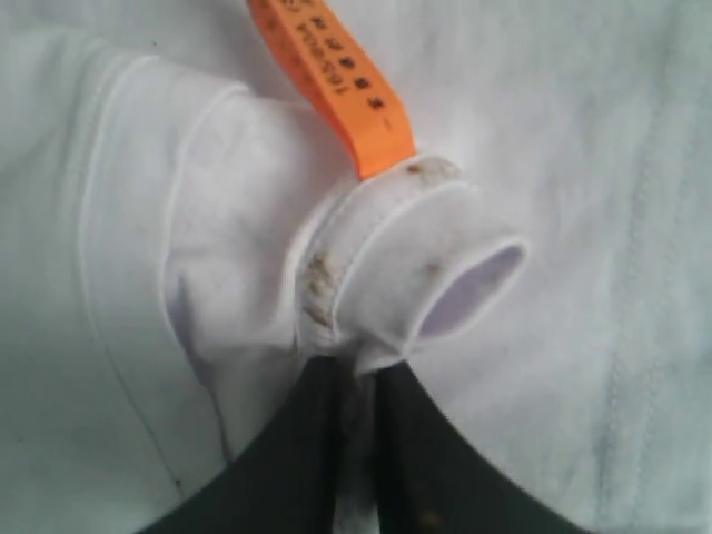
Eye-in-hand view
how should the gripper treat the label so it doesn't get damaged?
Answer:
don't pull on it
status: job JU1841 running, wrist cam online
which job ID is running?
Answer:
JU1841
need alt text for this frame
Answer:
Dark gripper fingers at a stained fold of white fabric with an orange tag.
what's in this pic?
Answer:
It's a close-up of white stitched cloth with brown marks on a folded band, an orange printed tag attached, and dark gripper fingers at the bottom.
The surface at x=147, y=128 vs the surface at x=246, y=468: is the first one farther from the camera?
Answer:
Yes
Would the surface at x=473, y=100 be farther from the viewpoint than the point @ x=389, y=256?
Answer:
Yes
